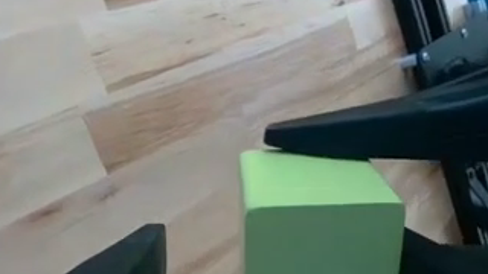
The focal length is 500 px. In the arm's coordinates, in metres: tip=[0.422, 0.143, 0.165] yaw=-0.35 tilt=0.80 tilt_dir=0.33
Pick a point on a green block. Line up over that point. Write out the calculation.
Green block: pixel (321, 247)
Spot straight below the gripper: (282, 250)
Offset right in the image: about -0.004 m
Offset up in the image: about 0.001 m
Image right, in the arm's axes = (cos(yaw), sin(yaw)) = (cos(-0.35), sin(-0.35)) = (0.939, -0.343)
Image up, in the arm's axes = (-sin(yaw), cos(yaw)) = (0.343, 0.939)
Move = offset right * image right + offset up * image up = -0.004 * (0.939, -0.343) + 0.001 * (0.343, 0.939) = (-0.003, 0.002) m
Goal = tip + move = (0.422, 0.143) + (-0.003, 0.002) = (0.419, 0.145) m
Length of the move = sqrt((-0.003)^2 + 0.002^2) = 0.004 m
Lined up before the move (within 0.02 m)? 0.004 < 0.02, so yes
